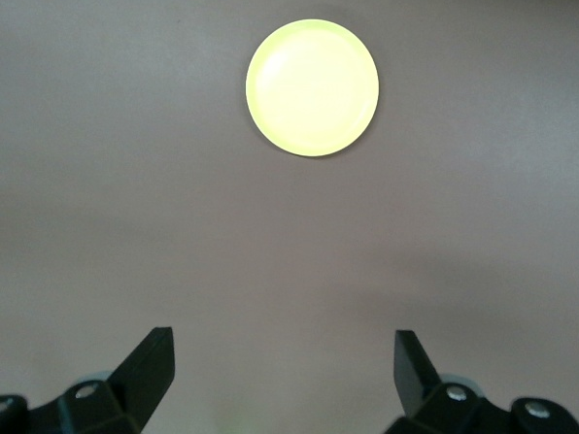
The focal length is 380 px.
[request] Does the end effector need a leftward or rightward shift to align with the yellow plate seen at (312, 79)?
[reply] Right
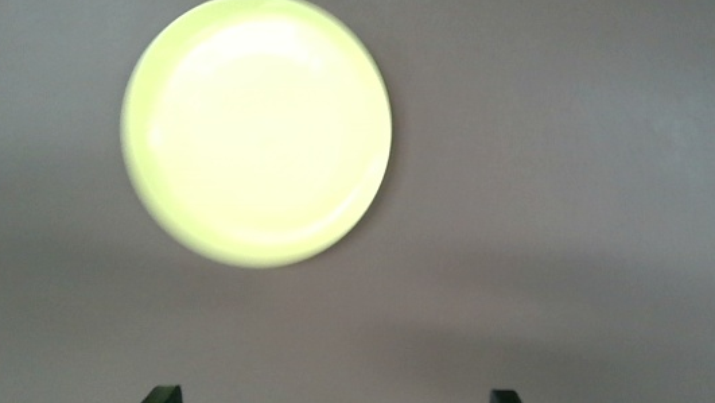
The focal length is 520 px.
[request] Does the end effector need a leftward or rightward shift to align with the yellow plate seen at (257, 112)?
[reply] Left
